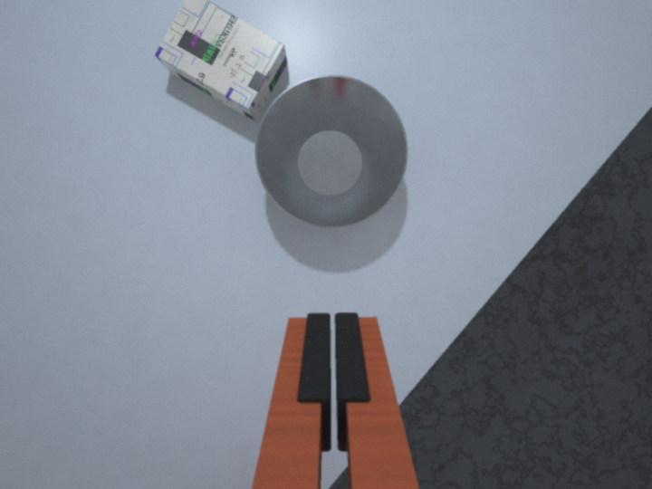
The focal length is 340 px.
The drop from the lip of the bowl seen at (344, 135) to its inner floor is 6 cm.
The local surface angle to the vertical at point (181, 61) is 90 degrees.
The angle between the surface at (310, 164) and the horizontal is 0 degrees.
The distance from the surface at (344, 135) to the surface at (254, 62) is 14 cm.
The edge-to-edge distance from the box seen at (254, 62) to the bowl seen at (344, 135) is 3 cm.
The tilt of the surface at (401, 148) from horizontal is 53 degrees.
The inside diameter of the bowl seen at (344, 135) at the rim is 17 cm.
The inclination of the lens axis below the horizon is 88 degrees.
